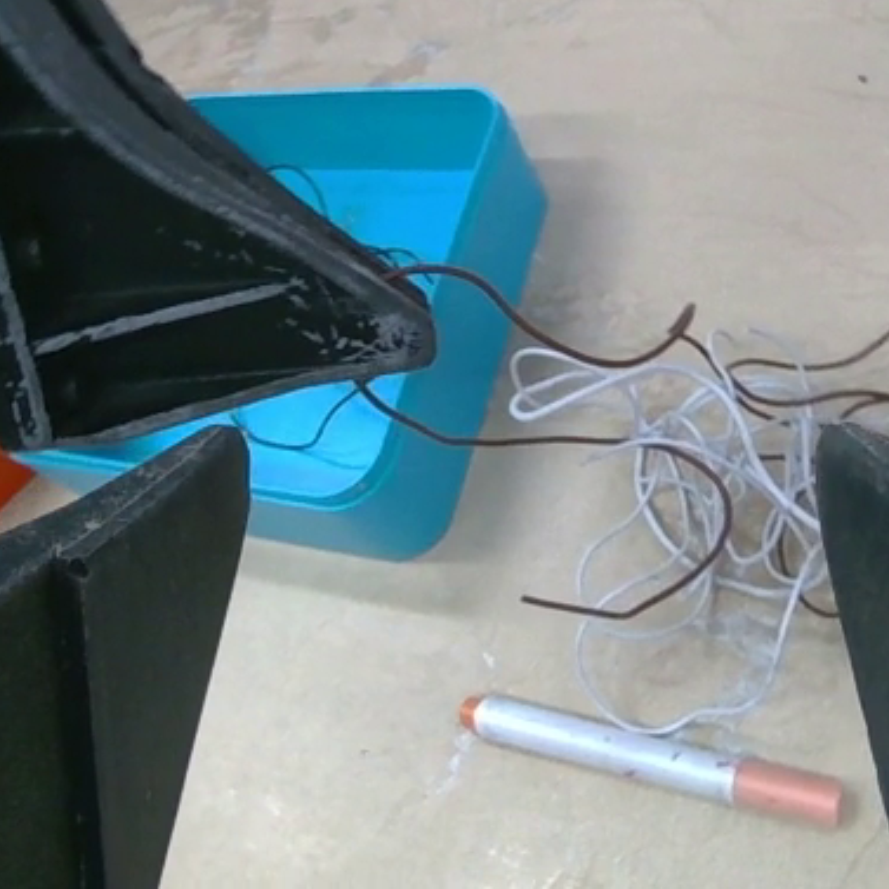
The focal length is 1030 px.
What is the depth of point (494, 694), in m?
0.344
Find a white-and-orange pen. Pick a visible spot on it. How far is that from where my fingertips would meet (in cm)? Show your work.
Where the fingertips would meet: at (529, 444), depth ≈ 15.0 cm
White-and-orange pen: at (732, 781), depth ≈ 30.4 cm
Ahead = object depth - fingertip depth = 30.4 - 15.0 = 15.4 cm
Right of the fingertips ≈ 5.9 cm
Down from the fingertips ≈ 11.6 cm
Straight-line distance = sqrt(ahead^2 + right^2 + down^2) = sqrt(15.4^2 + 5.9^2 + 11.6^2) = 20.2 cm
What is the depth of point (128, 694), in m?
0.106
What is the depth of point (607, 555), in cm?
36.2
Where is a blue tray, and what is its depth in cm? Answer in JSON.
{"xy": [399, 159], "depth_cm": 47.8}
